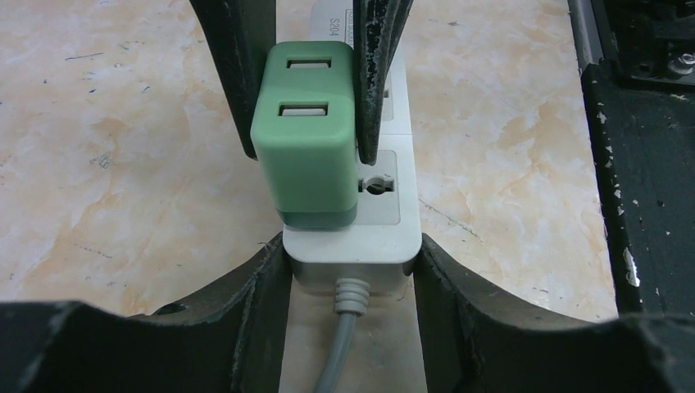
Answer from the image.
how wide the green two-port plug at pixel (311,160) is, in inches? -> 1 inch
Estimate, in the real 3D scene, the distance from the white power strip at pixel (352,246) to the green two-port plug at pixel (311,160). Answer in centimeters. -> Roughly 4 centimeters.
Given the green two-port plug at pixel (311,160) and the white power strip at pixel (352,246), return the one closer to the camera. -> The green two-port plug is nearer.
